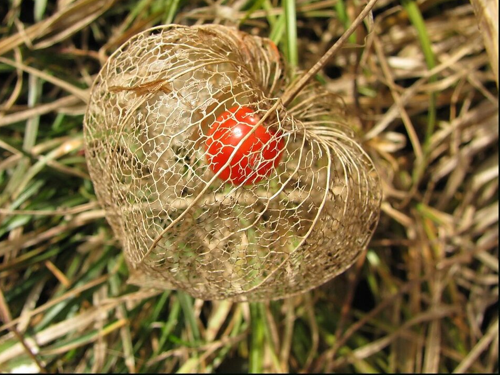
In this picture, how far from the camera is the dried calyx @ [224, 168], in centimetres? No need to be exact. 11 centimetres
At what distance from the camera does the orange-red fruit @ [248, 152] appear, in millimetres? 113 millimetres
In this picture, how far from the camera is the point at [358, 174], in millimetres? 121 millimetres
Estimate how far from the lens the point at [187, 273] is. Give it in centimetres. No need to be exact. 12 centimetres
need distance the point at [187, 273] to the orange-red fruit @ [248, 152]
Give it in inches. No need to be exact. 1 inch
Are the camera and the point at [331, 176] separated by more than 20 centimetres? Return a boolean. false
